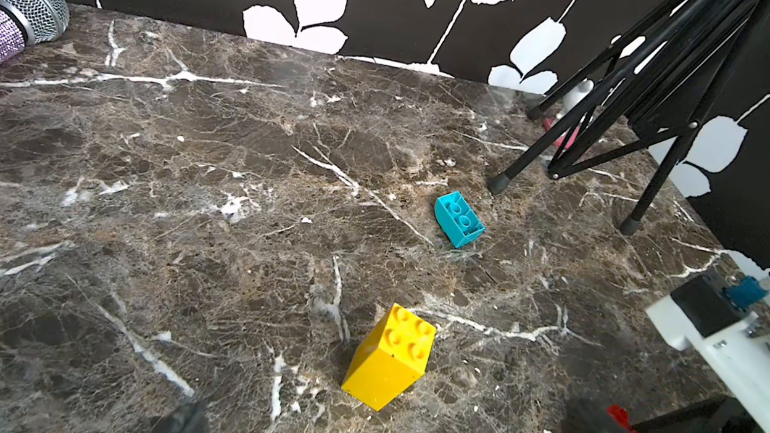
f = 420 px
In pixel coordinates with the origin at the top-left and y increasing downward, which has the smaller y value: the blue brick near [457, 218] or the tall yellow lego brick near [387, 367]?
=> the blue brick
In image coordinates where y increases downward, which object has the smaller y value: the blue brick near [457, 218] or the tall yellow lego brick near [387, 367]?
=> the blue brick
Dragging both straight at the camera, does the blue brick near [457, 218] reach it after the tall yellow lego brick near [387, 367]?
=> yes
